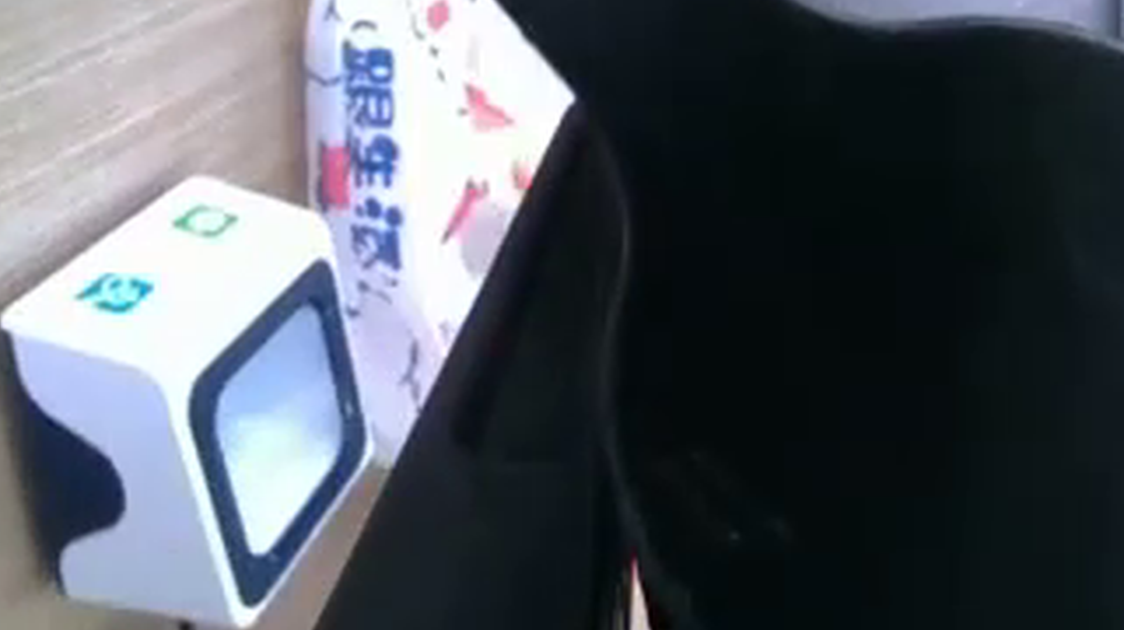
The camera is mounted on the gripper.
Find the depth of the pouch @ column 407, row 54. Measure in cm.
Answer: Approx. 43.7 cm.
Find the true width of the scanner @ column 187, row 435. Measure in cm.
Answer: Approx. 10.4 cm.
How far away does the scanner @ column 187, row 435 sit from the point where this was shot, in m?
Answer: Approx. 0.324 m.
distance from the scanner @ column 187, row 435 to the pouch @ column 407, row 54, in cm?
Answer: Approx. 16.8 cm.
